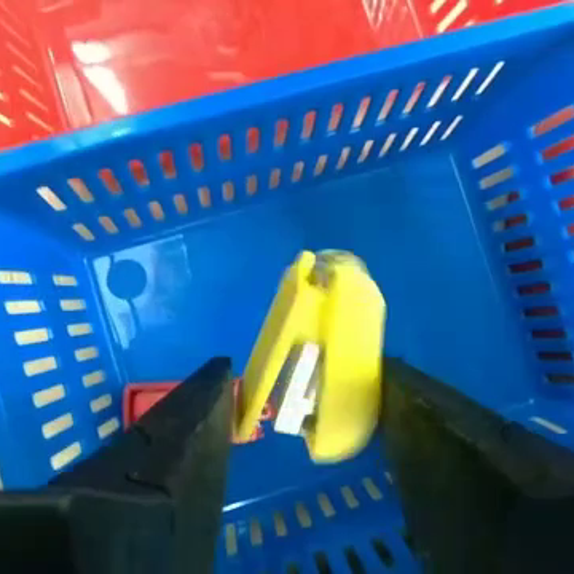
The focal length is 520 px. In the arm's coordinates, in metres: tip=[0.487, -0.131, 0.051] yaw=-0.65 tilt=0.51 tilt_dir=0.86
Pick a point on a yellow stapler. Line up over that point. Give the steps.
Yellow stapler: at (319, 343)
Going straight down, the gripper lands at: (313, 374)
Offset right in the image ≈ -0.001 m
Offset up in the image ≈ 0.006 m
Image right, in the arm's axes = (cos(yaw), sin(yaw)) = (cos(-0.65), sin(-0.65)) = (0.796, -0.605)
Image up, in the arm's axes = (-sin(yaw), cos(yaw)) = (0.605, 0.796)
Move = offset right · image right + offset up · image up = -0.001 · (0.796, -0.605) + 0.006 · (0.605, 0.796) = (0.003, 0.005) m
Goal = tip + move = (0.487, -0.131) + (0.003, 0.005) = (0.490, -0.126) m
Length of the move = √(0.003² + 0.005²) = 0.006 m
Lined up to begin with (within 0.02 m)? 0.006 < 0.02, so yes
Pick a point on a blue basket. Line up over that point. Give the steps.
Blue basket: at (571, 255)
Going straight down, the gripper lands at: (313, 374)
Offset right in the image ≈ 0.072 m
Offset up in the image ≈ 0.031 m
Image right, in the arm's axes = (cos(yaw), sin(yaw)) = (cos(-0.65), sin(-0.65)) = (0.796, -0.605)
Image up, in the arm's axes = (-sin(yaw), cos(yaw)) = (0.605, 0.796)
Move = offset right · image right + offset up · image up = 0.072 · (0.796, -0.605) + 0.031 · (0.605, 0.796) = (0.076, -0.019) m
Goal = tip + move = (0.487, -0.131) + (0.076, -0.019) = (0.563, -0.150) m
Length of the move = √(0.076² + (-0.019)²) = 0.078 m
Lined up to begin with (within 0.02 m)? 0.078 ≥ 0.02, so no
